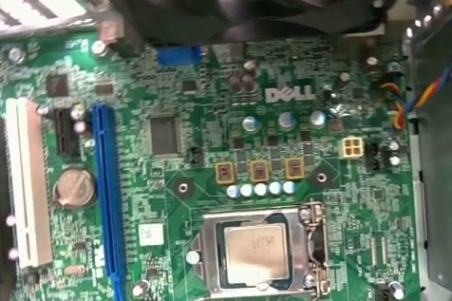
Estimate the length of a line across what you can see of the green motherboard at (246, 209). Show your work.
Actual span ≈ 20.1 cm
Opposite edges: (50, 224), (413, 198)
Span in the image = sqrt((413 - 50)^2 + (224 - 198)^2) = 364 px
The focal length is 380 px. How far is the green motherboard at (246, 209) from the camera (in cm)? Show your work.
Depth = focal length * actual span / span in the image = 380 * 20.1 / 364 = 21.0 cm
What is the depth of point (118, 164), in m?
0.206
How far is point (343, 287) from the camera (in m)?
0.207
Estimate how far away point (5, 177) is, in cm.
20.1
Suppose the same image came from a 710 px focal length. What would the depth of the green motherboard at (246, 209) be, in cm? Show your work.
Depth = focal length * actual span / span in the image = 710 * 20.1 / 364 = 39.2 cm
